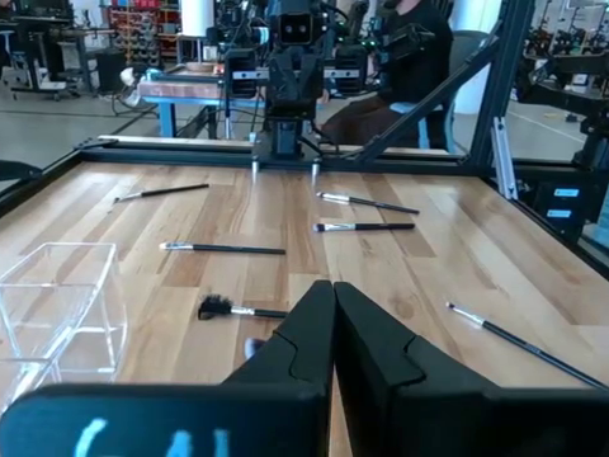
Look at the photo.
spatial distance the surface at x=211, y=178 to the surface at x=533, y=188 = 600 mm
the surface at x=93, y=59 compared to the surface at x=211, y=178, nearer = The surface at x=211, y=178
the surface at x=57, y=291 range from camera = 388 mm
